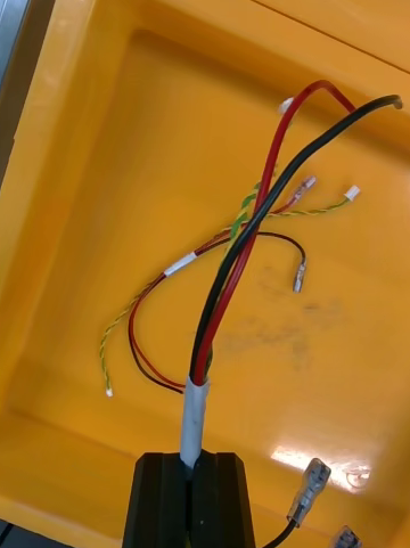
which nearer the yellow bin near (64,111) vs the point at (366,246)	yellow bin near (64,111)
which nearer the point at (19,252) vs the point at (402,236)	point at (19,252)
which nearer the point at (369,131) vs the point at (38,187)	point at (38,187)
